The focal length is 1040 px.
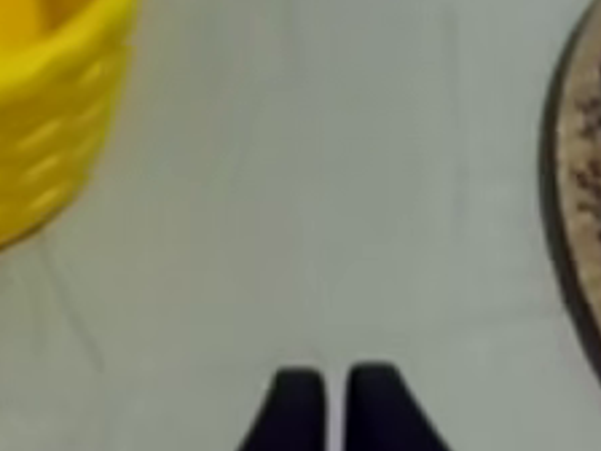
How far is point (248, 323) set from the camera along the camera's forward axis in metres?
0.377

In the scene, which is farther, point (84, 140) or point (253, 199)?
point (253, 199)

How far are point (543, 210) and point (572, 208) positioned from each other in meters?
0.016

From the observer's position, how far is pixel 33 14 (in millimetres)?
430

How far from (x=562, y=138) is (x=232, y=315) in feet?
0.479

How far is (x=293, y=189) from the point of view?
40.3 cm

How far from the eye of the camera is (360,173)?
1.332ft

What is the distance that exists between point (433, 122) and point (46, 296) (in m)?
0.167

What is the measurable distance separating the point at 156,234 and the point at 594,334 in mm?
169

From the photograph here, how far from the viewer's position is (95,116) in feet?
1.129

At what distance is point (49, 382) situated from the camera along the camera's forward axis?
1.198ft

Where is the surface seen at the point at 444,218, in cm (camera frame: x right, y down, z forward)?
(5.5, -0.3, 39.8)

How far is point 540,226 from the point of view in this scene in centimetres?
39.7

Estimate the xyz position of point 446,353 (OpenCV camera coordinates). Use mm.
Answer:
(53, 46, 374)

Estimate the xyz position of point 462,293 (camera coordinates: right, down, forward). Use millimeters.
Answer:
(60, 26, 384)

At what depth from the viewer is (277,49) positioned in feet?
1.417

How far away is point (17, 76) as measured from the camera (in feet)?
0.941

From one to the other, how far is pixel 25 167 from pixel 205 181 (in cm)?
8.7

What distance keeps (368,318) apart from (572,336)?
0.252 ft
